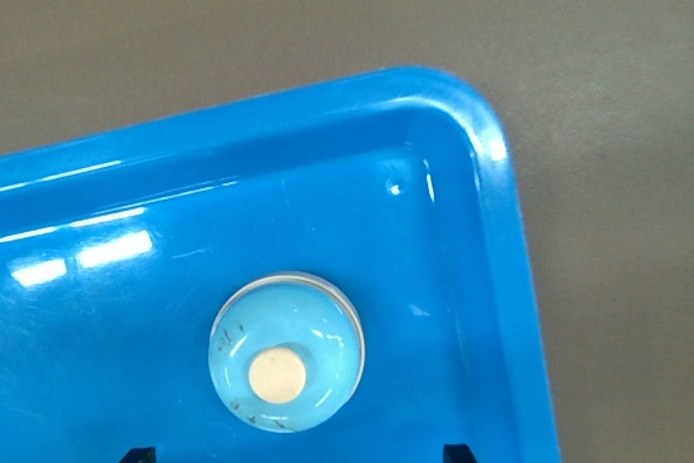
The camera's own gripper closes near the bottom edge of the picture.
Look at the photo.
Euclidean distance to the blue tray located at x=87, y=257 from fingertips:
5.0 in
